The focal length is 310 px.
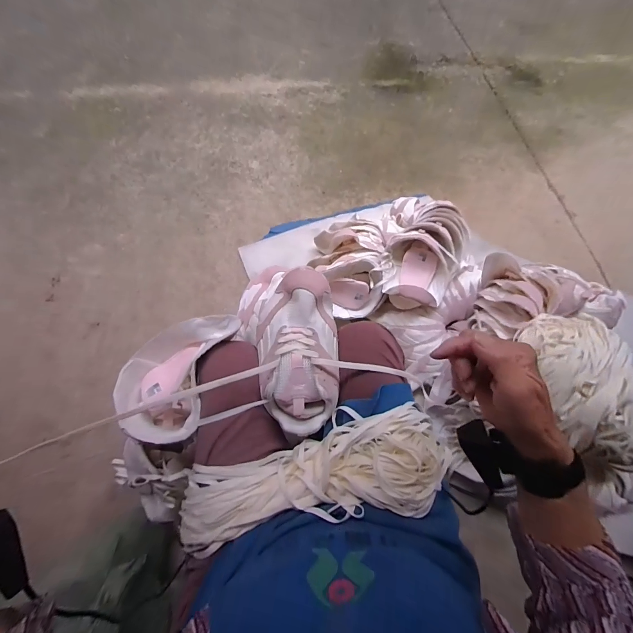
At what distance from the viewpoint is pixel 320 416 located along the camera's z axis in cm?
47.3

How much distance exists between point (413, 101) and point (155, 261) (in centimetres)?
144.7

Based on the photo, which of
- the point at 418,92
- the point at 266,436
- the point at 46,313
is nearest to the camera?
the point at 266,436

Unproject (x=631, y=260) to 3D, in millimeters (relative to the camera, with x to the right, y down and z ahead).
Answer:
(1241, -221, 1221)

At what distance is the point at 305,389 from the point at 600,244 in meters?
1.538

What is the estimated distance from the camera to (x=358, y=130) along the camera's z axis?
1.408 m

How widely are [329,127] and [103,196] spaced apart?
1.002 meters

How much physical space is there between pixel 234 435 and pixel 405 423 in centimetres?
24.4

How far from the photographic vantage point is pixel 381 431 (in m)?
0.441

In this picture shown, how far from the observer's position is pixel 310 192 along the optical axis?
123.9cm

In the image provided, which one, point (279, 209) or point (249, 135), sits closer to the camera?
point (279, 209)

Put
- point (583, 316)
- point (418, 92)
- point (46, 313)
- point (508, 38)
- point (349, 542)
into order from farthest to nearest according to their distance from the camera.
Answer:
point (508, 38) → point (418, 92) → point (46, 313) → point (583, 316) → point (349, 542)

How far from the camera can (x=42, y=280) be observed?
105.1 centimetres

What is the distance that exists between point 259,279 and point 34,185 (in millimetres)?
1277

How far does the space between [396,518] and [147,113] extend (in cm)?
194.2

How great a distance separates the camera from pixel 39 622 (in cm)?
28.1

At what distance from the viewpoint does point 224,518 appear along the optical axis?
40.0cm

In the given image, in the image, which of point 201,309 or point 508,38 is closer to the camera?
point 201,309

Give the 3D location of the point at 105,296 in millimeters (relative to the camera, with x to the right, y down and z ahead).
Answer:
(-700, -65, 1026)

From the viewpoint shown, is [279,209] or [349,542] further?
[279,209]

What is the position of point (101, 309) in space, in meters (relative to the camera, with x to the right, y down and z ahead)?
(-0.700, -0.024, 1.007)

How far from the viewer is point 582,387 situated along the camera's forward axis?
538 mm

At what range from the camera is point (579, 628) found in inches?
9.90
